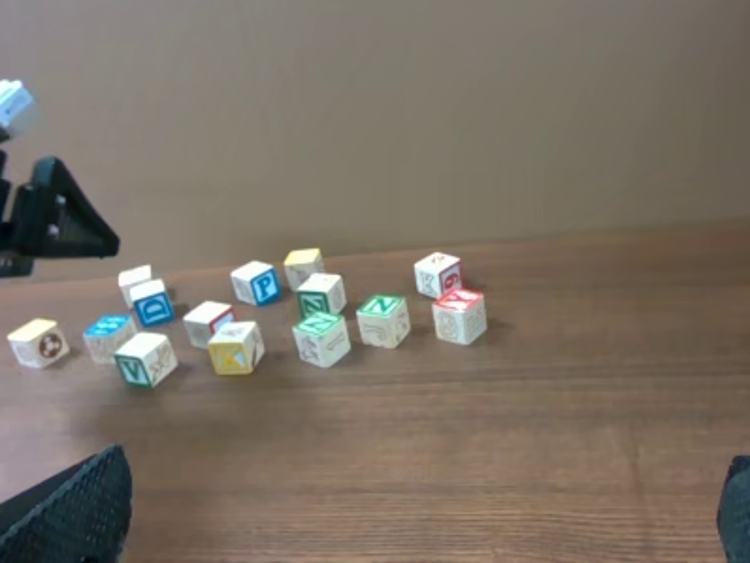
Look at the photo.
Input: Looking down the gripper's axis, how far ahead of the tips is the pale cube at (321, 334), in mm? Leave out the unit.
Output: 321
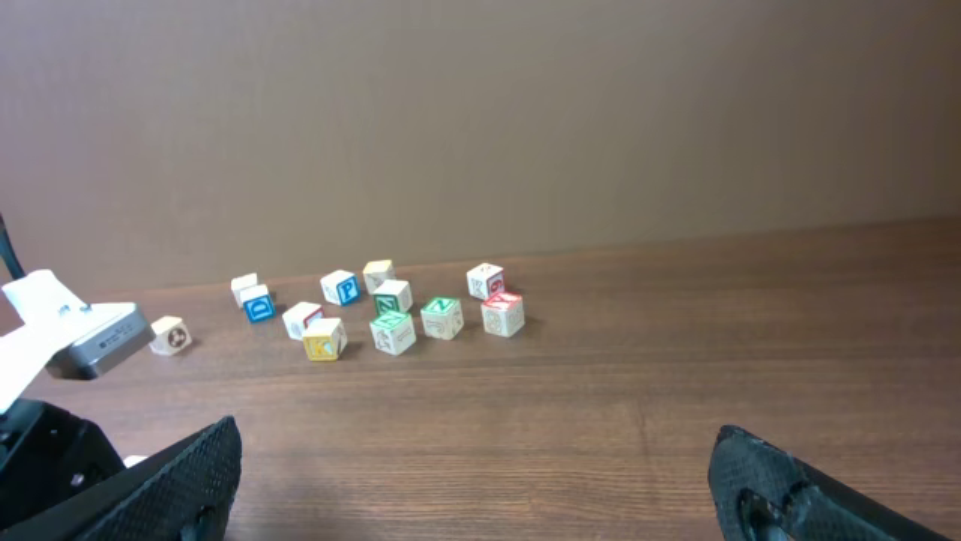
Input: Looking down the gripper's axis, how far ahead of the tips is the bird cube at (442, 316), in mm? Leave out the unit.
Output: 335
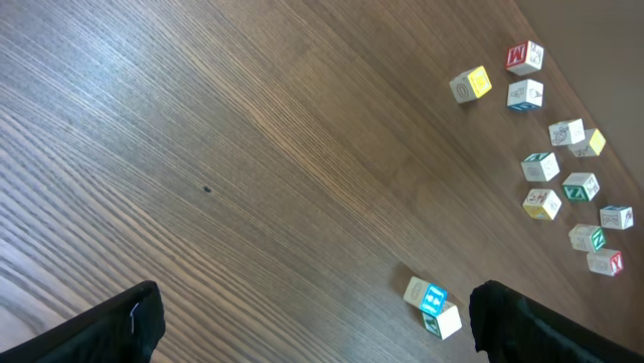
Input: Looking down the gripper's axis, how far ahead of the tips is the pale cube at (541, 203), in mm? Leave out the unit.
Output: 303
